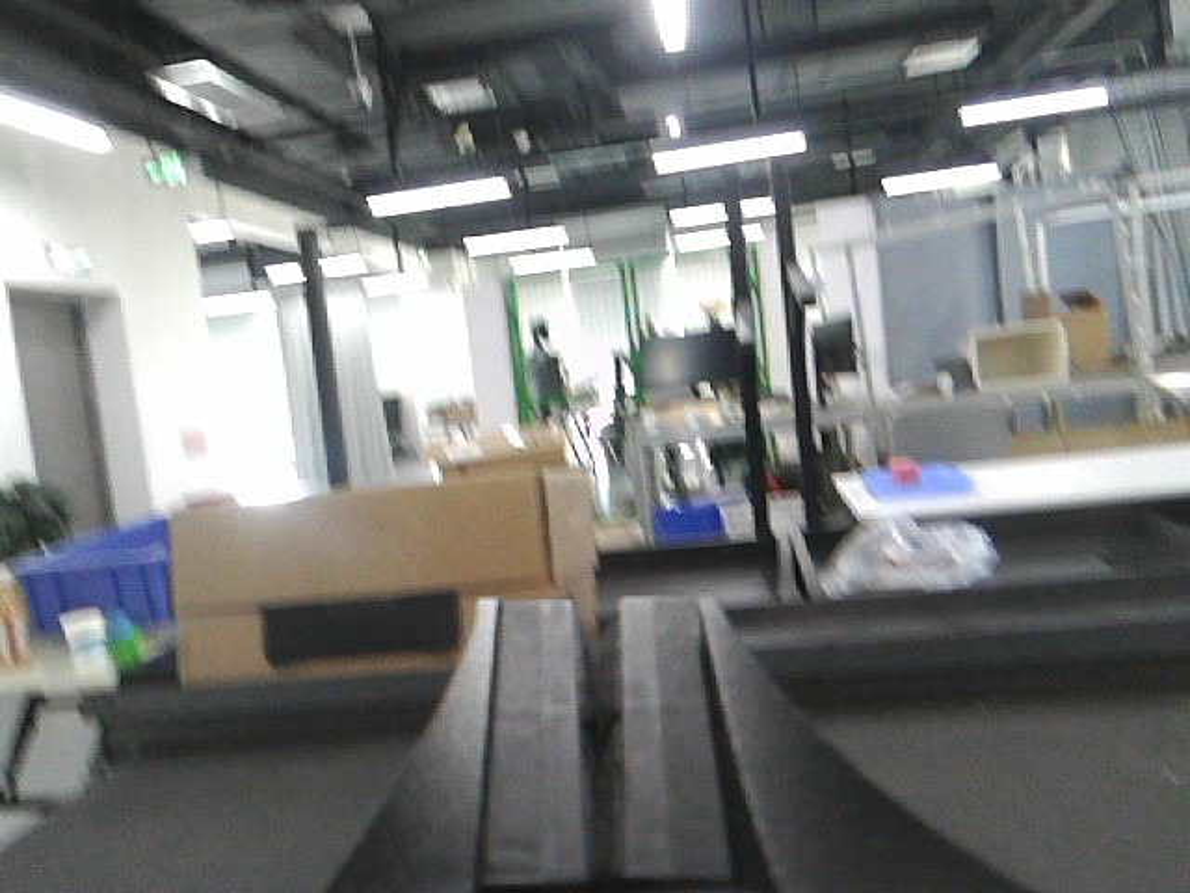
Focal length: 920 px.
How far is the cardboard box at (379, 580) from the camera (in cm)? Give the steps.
True size ~ 51.1 cm
Opposite edges: (175, 605), (596, 555)
Size in the image = sqrt((596 - 175)**2 + (605 - 555)**2) = 424 px
Distance = focal length * true size / size in the image = 920 * 51.1 / 424 = 110.9 cm
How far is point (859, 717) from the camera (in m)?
0.936
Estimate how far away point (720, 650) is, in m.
0.099
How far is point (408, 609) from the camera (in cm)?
107.1
